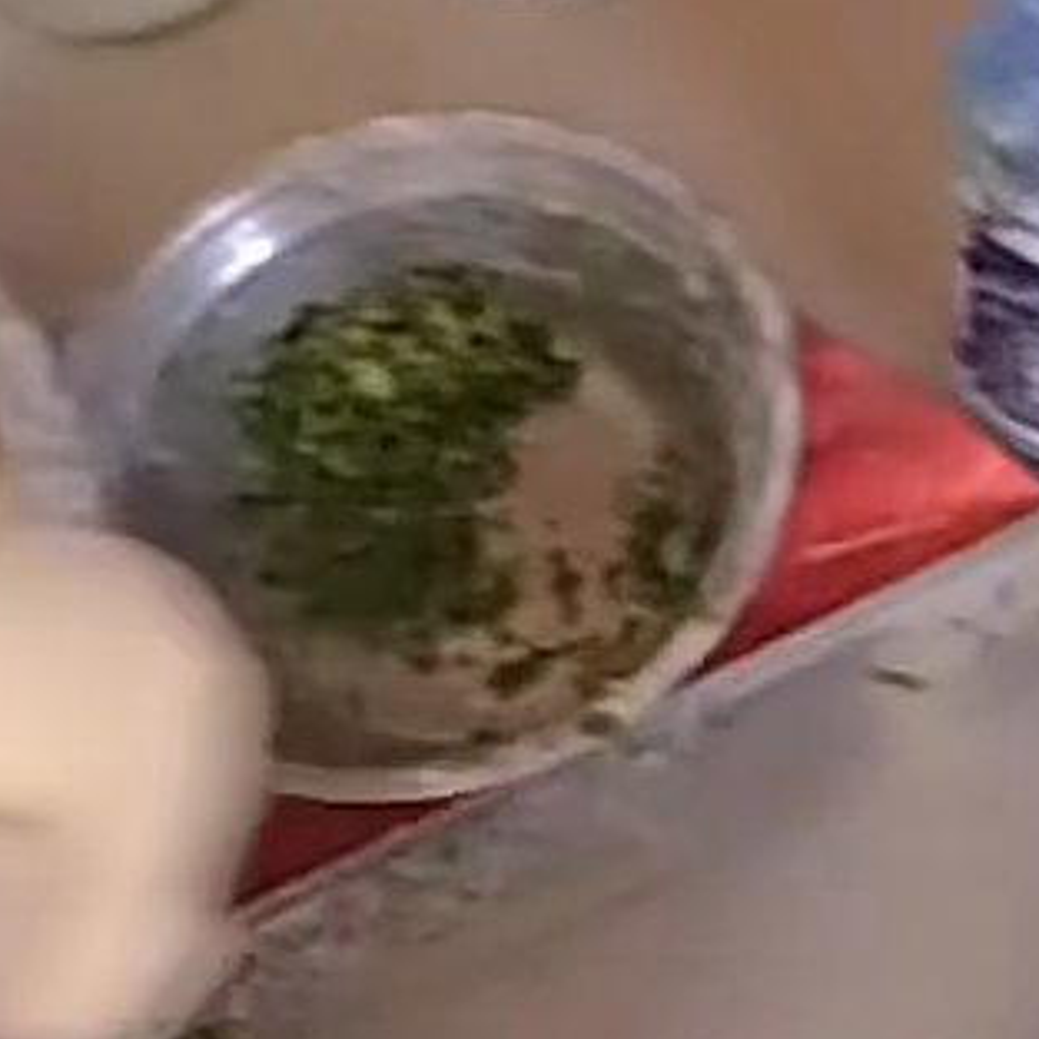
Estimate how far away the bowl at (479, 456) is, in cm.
62.3
